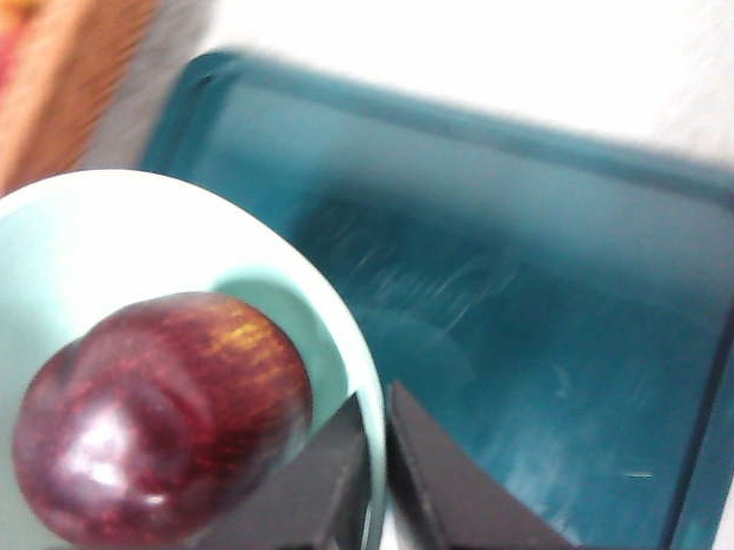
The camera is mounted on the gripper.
### Between point [431, 365] and point [214, 444], which is further from where the shot was taken?
point [431, 365]

### From the camera's viewpoint, is point [450, 289] closer in than point [208, 244]?
No

### Estimate depth: point [386, 223]. I need it in centimeters. Digits only.
22.4

### Tell me which of point [101, 335] and point [495, 410] sits nearer to the lens.
point [101, 335]

### Distance of point [214, 444] relative to point [495, 410]? I need it in centimeters. Digits only.
12.4

